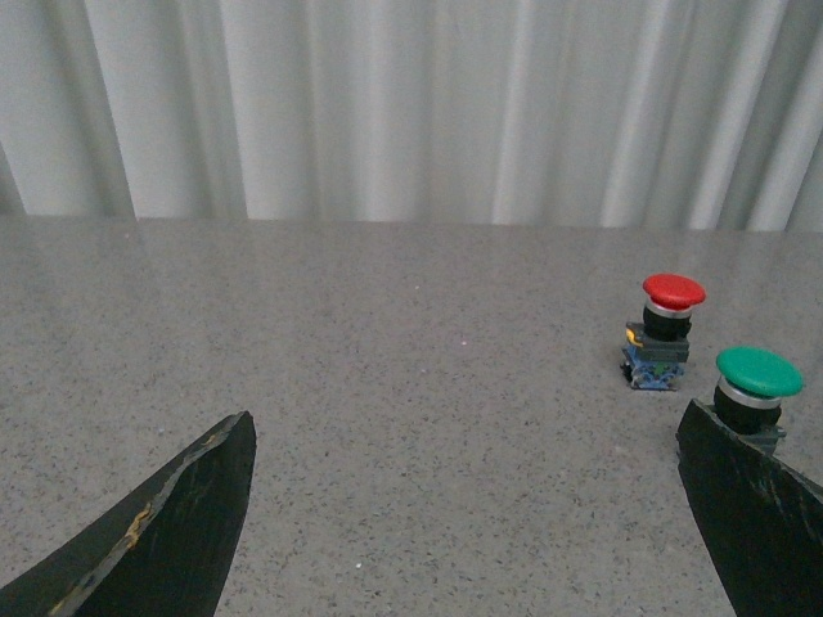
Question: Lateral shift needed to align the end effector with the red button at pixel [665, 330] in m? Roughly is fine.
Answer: I'd say 0.16 m right.

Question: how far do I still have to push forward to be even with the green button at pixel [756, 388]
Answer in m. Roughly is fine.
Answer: 0.12 m ahead.

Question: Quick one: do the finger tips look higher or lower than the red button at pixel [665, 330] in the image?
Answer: The finger tips are lower in the image.

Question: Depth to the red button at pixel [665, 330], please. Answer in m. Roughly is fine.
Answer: 0.34 m from the camera.

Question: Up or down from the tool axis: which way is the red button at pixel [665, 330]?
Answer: Shift down.

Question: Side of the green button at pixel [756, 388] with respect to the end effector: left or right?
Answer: Easy: right.

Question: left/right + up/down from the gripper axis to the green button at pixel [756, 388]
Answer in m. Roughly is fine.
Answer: Shift 0.16 m right and 0.09 m down.

